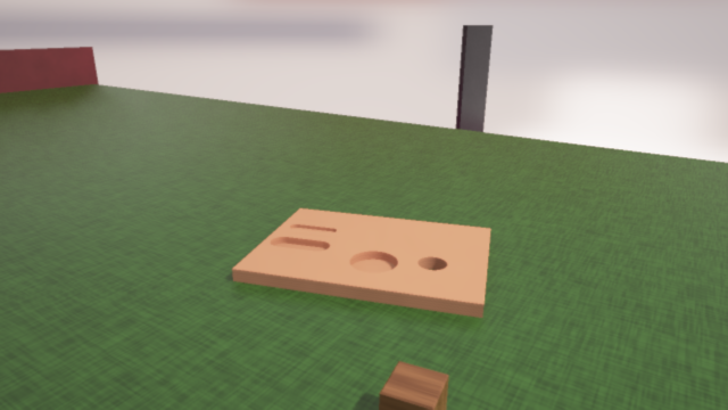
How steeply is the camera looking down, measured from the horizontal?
~20 degrees
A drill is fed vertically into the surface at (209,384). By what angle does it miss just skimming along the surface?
~90 degrees
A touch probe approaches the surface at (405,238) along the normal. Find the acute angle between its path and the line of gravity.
~0 degrees
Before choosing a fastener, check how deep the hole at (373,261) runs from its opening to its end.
~0.007 metres
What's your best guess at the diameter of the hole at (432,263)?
~0.023 metres
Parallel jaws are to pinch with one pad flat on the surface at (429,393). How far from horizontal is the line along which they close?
~90 degrees
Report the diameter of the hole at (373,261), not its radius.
~0.038 metres
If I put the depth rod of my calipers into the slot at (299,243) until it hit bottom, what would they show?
~0.006 metres
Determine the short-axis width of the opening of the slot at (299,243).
~0.020 metres
